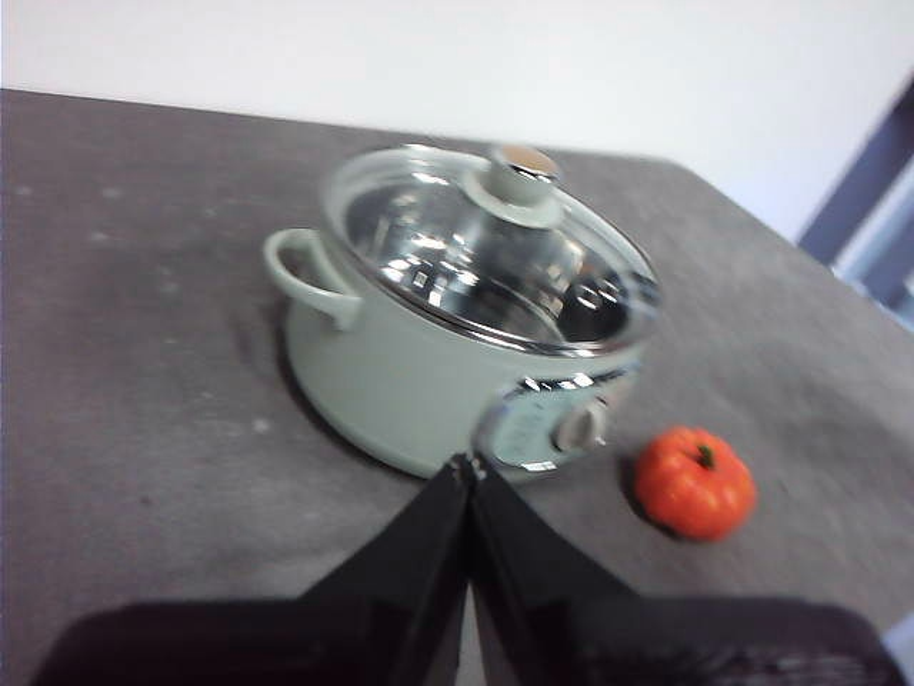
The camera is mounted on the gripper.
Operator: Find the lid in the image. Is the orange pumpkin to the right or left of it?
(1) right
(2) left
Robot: 1
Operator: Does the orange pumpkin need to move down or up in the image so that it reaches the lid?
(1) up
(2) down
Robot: 1
